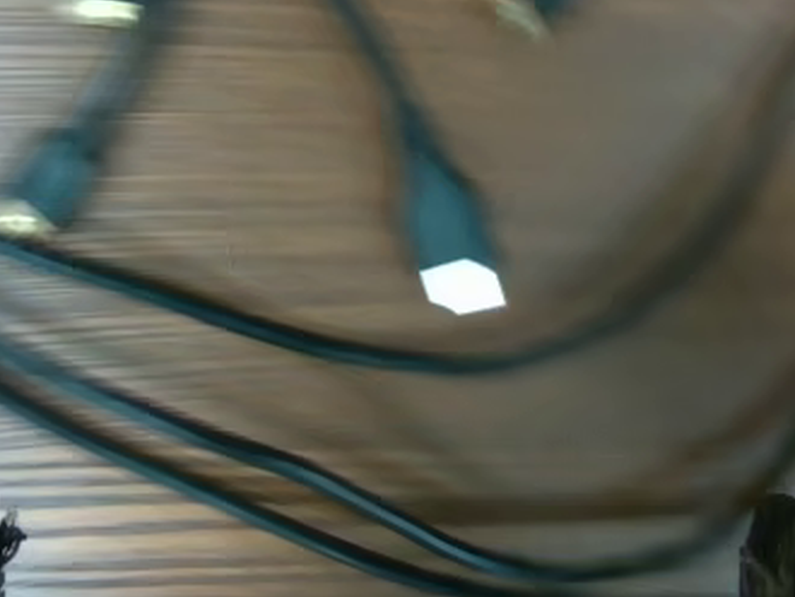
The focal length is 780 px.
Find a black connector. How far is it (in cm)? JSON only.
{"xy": [34, 210], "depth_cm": 17.9}
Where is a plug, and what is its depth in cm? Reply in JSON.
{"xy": [454, 249], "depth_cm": 20.3}
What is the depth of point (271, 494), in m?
0.208
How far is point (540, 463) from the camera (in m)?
0.223
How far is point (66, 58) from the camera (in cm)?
18.4
